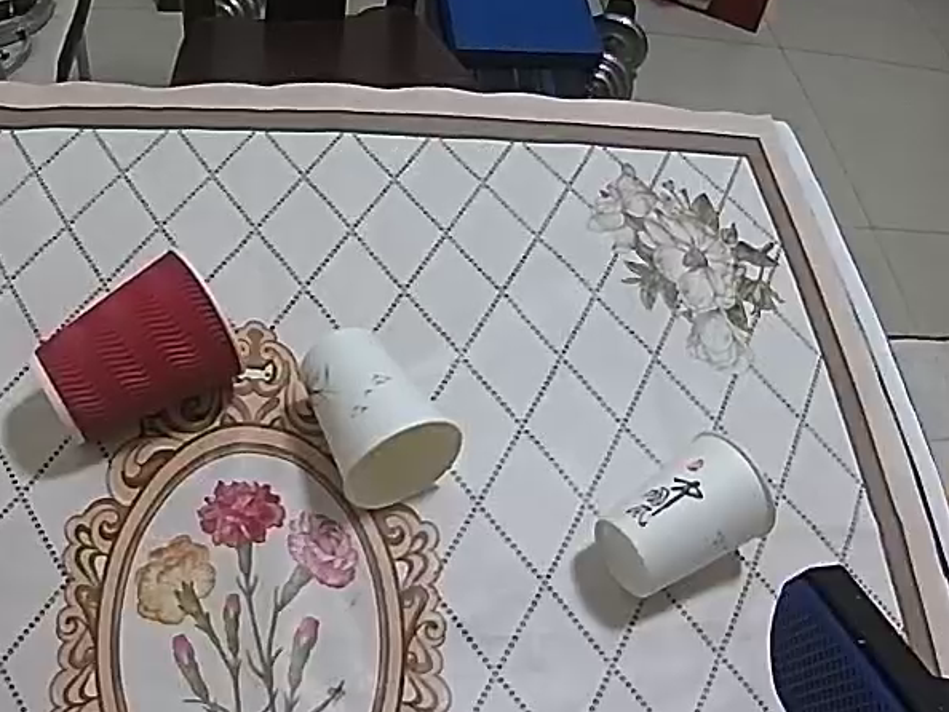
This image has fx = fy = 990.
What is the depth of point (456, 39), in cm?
168.9
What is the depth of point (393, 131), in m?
0.78
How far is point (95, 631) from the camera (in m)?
0.51
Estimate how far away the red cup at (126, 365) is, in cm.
56.4
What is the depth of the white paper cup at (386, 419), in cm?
57.4
